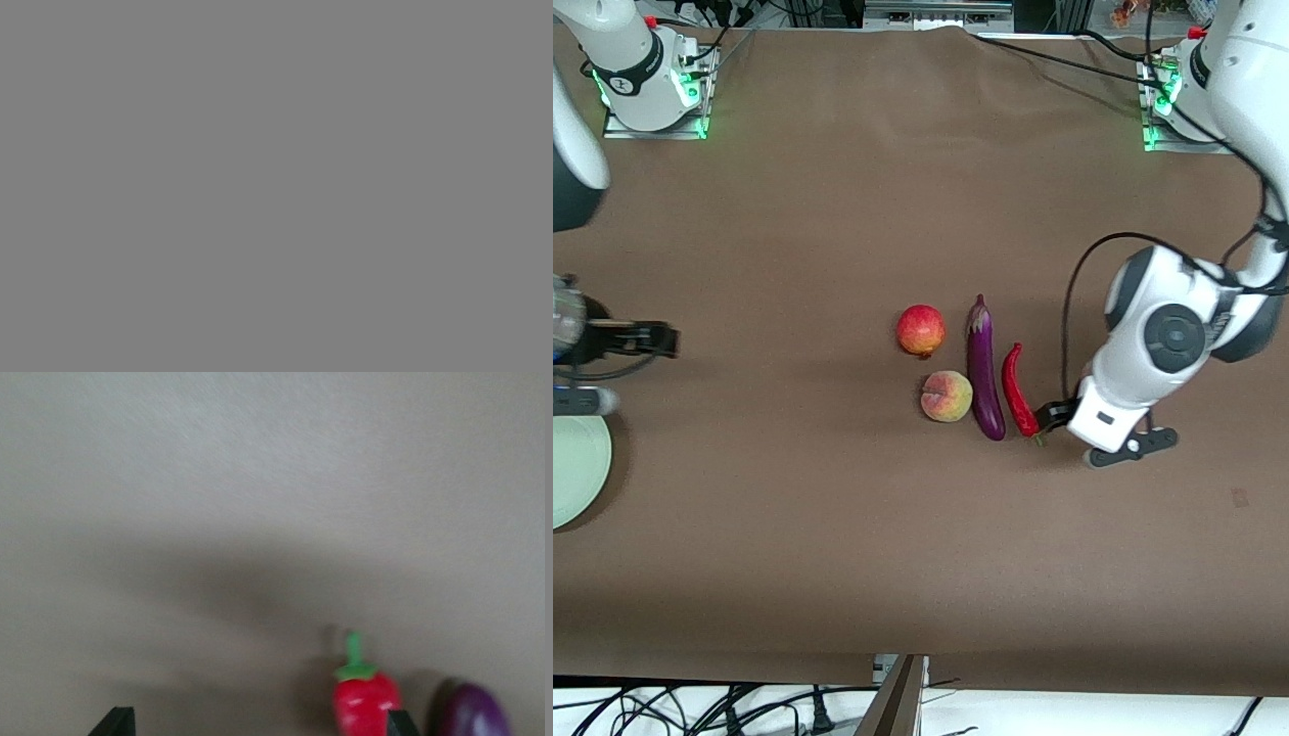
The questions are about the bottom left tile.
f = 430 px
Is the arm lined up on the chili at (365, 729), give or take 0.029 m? no
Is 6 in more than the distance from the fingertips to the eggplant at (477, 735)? yes
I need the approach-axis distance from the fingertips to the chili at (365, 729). 0.040 m
